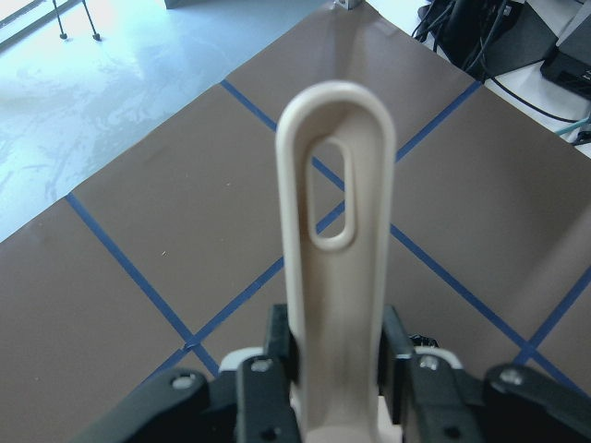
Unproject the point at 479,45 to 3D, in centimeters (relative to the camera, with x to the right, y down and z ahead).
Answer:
(26.3, -26.0, 64.0)

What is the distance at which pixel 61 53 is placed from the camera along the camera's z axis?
1.65 m

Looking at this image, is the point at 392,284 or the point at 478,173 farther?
the point at 478,173

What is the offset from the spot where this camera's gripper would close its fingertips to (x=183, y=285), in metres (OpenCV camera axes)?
(-0.138, 0.031, 0.299)

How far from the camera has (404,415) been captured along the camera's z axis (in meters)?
0.11

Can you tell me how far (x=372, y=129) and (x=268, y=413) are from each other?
0.07 metres

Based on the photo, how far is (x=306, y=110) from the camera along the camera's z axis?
0.11m

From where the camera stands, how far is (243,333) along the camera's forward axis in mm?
438

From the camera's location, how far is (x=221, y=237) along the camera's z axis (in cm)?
47.9

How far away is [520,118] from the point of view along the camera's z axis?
53.3 cm

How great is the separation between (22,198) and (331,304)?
5.121 ft

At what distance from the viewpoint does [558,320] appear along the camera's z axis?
43.4cm

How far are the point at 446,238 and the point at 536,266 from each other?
3.78 inches

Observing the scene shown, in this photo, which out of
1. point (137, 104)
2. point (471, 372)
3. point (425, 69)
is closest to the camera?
point (471, 372)

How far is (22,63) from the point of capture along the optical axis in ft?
5.34

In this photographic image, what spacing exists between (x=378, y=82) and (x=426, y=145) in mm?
109

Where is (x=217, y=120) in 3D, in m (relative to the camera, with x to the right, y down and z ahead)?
(-0.107, -0.126, 0.542)

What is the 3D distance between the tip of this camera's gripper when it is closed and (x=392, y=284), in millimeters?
307

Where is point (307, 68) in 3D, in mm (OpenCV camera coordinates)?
(7, -200, 571)

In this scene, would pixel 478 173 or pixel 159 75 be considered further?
pixel 159 75

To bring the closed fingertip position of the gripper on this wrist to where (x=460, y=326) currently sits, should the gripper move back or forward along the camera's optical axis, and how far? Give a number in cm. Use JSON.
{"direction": "forward", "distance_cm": 27.6}

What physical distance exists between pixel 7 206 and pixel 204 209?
4.053 feet

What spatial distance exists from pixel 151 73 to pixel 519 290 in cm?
152.0

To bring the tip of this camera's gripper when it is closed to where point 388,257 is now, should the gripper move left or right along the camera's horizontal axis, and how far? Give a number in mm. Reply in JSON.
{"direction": "right", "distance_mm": 81}

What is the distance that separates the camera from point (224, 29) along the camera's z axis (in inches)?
66.02

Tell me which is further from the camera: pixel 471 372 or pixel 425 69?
pixel 425 69

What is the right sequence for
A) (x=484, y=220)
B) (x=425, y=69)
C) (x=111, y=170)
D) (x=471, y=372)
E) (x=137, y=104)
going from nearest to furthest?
(x=471, y=372) < (x=484, y=220) < (x=111, y=170) < (x=425, y=69) < (x=137, y=104)
